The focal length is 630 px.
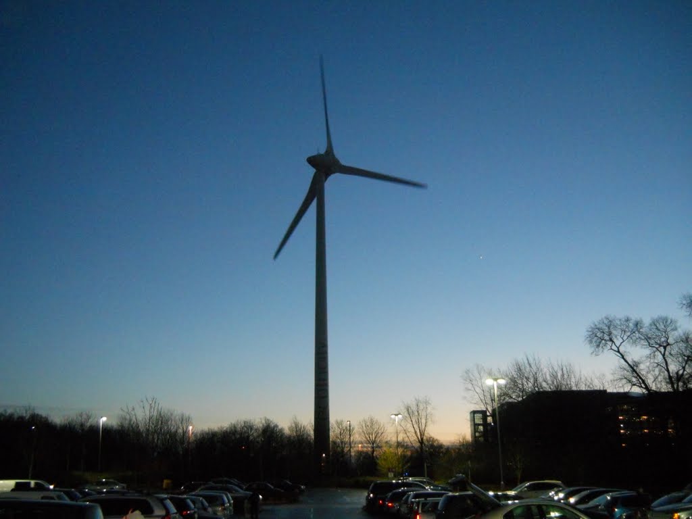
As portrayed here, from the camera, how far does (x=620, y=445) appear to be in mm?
57531

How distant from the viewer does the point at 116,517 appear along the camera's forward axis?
14.1 meters

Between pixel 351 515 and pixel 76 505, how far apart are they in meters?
25.5

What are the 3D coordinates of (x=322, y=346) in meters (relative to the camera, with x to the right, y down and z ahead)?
(-2.25, 8.38, 60.94)

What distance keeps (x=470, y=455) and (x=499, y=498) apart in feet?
148

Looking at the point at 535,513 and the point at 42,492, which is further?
the point at 42,492

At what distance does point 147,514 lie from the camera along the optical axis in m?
14.4

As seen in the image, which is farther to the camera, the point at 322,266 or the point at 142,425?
the point at 142,425

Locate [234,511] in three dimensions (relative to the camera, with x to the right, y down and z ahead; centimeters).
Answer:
(-633, 1425, 3575)

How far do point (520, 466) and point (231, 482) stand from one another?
24.6m

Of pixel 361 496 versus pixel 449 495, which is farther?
pixel 361 496

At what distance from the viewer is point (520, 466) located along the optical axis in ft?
178

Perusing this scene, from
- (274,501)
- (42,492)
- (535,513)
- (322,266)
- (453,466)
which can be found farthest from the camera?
(453,466)

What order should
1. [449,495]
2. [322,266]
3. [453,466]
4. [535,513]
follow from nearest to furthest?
1. [535,513]
2. [449,495]
3. [322,266]
4. [453,466]

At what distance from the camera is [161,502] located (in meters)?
15.0

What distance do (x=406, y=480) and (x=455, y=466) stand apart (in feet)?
110

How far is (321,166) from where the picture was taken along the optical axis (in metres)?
62.9

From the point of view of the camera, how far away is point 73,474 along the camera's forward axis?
7106cm

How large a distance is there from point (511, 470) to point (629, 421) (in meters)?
15.4

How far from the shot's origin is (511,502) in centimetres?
1277

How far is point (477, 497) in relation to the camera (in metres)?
13.9

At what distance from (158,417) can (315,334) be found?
2279 centimetres

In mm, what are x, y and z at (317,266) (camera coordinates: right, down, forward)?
(-2679, 678, 60312)
